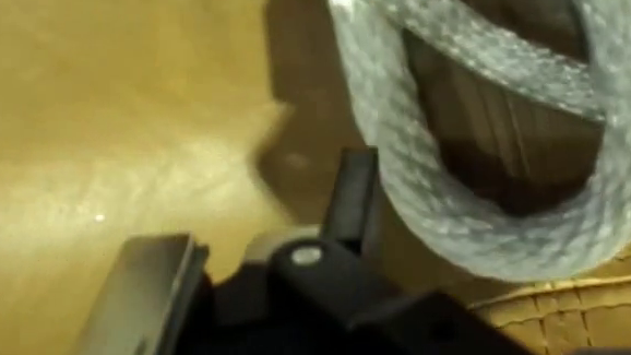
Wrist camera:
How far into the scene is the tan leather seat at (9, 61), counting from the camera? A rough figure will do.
about 9 inches

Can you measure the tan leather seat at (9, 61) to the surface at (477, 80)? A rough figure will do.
about 5 inches

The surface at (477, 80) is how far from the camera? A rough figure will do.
about 7 inches

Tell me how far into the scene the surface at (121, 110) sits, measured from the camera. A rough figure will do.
about 9 inches

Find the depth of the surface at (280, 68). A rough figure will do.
about 8 inches

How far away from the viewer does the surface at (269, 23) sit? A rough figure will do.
about 8 inches

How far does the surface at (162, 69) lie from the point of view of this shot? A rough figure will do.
about 8 inches

